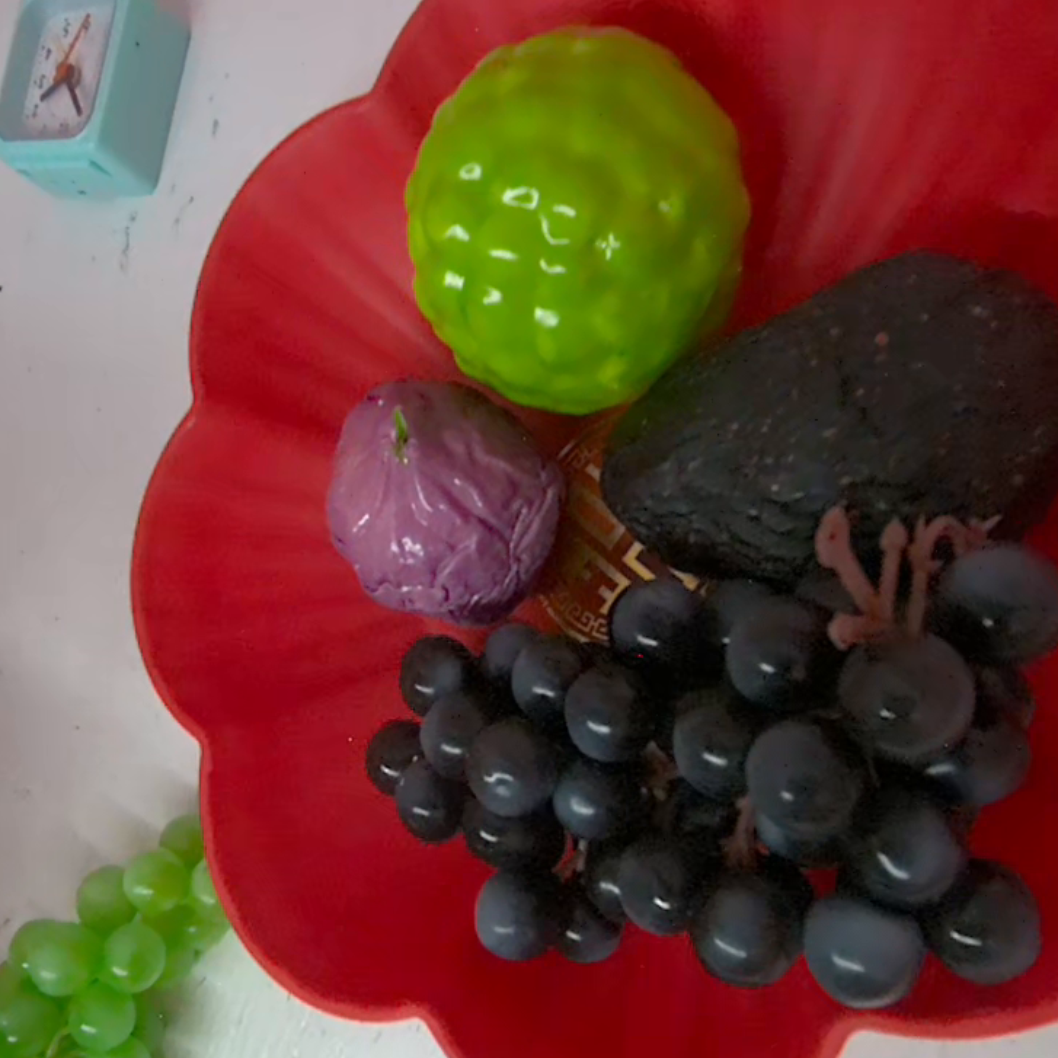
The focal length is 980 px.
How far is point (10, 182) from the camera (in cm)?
41.5
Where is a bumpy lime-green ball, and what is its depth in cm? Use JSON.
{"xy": [578, 200], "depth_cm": 20.3}
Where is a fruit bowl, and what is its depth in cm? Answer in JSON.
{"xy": [888, 12], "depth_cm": 20.6}
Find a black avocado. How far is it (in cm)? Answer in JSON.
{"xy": [898, 400], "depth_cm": 18.3}
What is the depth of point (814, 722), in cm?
16.3
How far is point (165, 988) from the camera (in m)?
0.31
